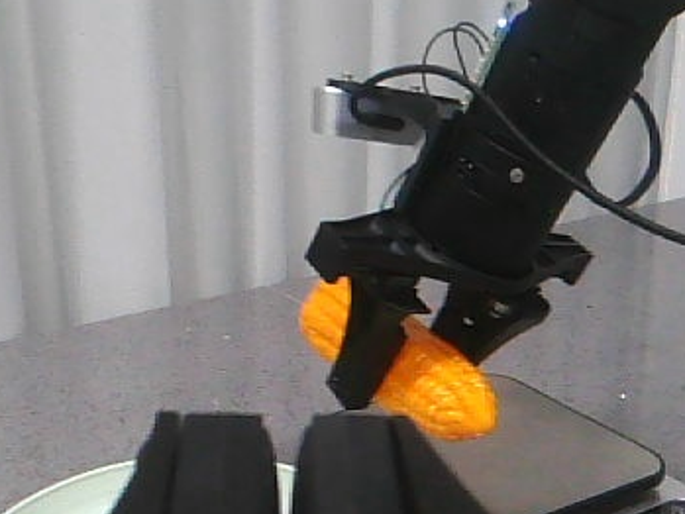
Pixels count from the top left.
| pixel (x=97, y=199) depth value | 31.8 in |
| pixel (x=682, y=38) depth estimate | 46.8 in |
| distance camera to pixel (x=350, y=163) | 37.4 in |
